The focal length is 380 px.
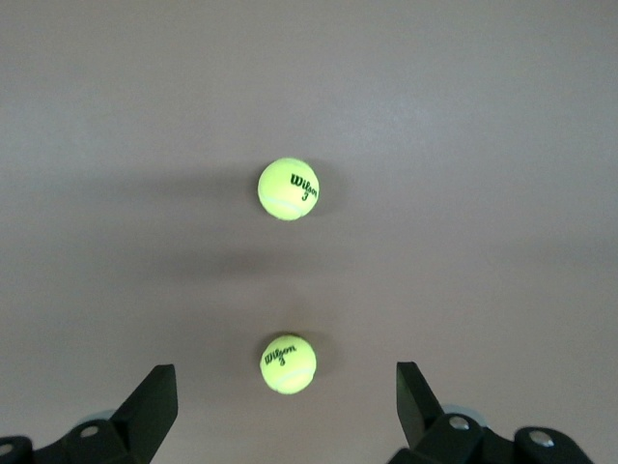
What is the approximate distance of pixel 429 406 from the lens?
0.115m

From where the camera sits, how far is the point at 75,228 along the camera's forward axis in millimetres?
463

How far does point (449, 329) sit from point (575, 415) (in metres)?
0.224

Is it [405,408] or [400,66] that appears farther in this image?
[400,66]

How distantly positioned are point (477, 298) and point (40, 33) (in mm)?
605

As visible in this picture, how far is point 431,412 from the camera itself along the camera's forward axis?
11.4 centimetres

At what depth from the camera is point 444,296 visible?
1.565ft

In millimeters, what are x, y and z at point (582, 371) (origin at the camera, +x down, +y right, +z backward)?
(186, 365, -498)

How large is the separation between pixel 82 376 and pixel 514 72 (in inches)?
26.24

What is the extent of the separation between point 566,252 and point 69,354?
662mm

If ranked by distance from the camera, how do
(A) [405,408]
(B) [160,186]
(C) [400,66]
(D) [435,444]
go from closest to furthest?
(D) [435,444] → (A) [405,408] → (C) [400,66] → (B) [160,186]

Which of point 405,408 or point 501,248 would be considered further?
point 501,248

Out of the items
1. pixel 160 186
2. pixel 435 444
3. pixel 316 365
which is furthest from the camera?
pixel 316 365

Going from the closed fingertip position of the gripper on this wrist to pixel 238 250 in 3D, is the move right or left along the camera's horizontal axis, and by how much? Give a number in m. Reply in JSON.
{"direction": "left", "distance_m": 0.079}

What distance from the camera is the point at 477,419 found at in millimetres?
514

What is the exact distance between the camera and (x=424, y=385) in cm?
12.9

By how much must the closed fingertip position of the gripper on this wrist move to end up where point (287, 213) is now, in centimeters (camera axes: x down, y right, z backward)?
(-8.2, -1.5, -23.8)

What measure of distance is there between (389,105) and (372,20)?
9.3cm

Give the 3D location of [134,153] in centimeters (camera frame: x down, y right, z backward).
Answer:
(-9.6, -21.0, -44.3)

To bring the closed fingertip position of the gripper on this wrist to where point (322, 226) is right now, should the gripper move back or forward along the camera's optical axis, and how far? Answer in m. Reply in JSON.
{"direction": "forward", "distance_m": 0.296}

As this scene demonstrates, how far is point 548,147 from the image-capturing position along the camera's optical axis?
0.437 meters

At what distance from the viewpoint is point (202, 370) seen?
50.2cm

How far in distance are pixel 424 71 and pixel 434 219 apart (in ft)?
0.566

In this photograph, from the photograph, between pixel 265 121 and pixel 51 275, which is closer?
pixel 265 121

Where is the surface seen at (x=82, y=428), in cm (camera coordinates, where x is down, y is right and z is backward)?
(5.4, -6.4, -10.3)

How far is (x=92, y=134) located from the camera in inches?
17.27

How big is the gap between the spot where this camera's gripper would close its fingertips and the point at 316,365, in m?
0.357
